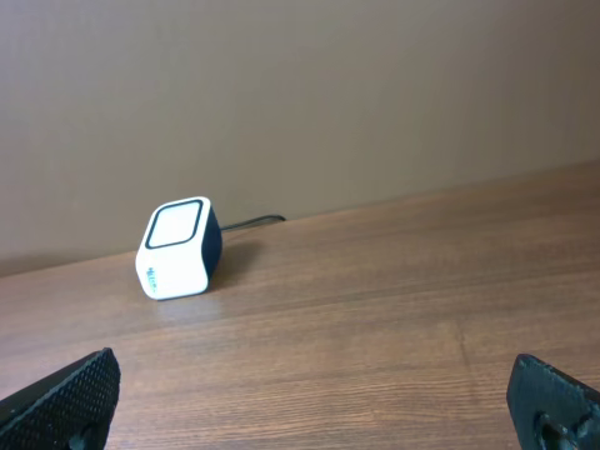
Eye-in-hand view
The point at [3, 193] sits 68 centimetres from the camera.
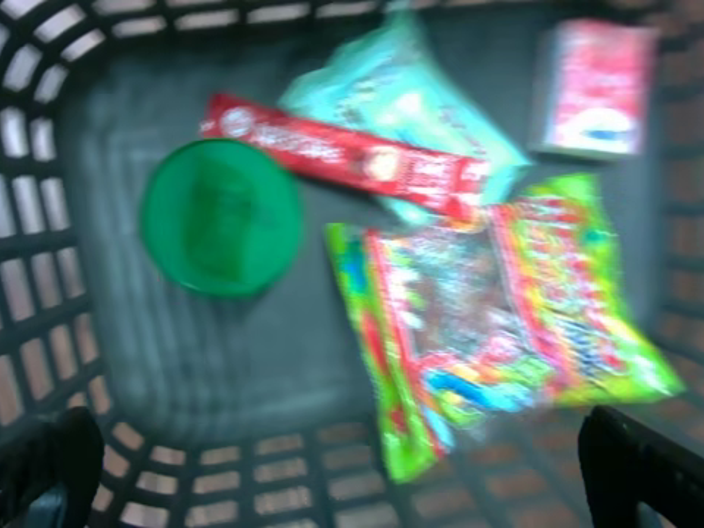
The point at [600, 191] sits 31 centimetres from the camera.
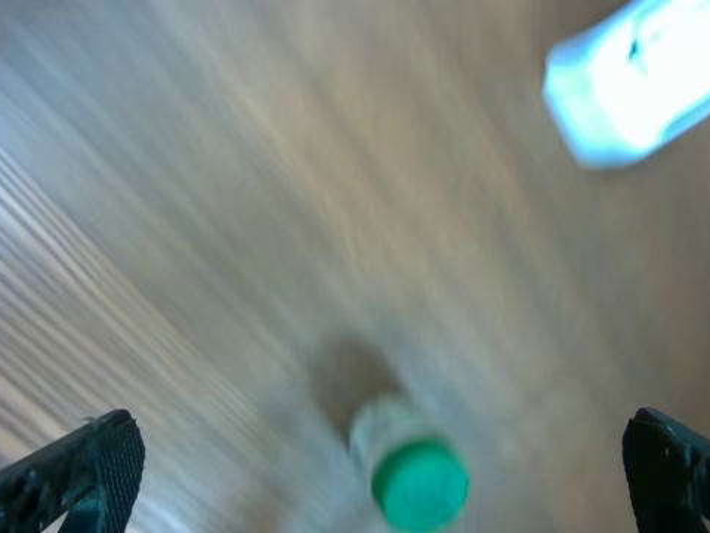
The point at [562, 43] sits 39 centimetres from the camera.
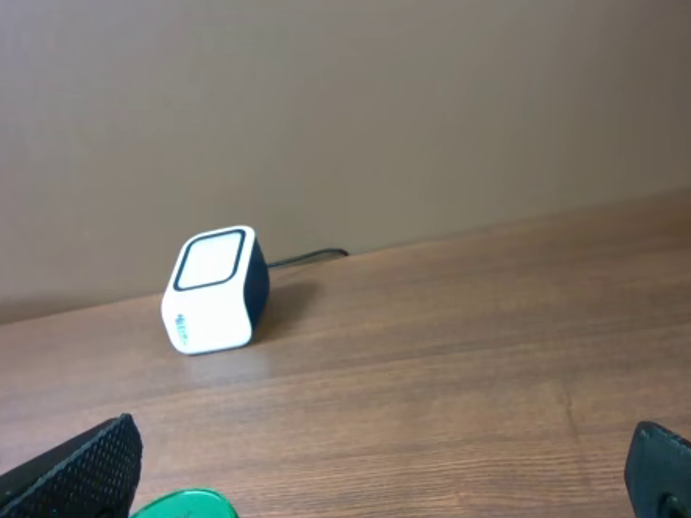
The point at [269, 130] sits 60 centimetres from the camera.
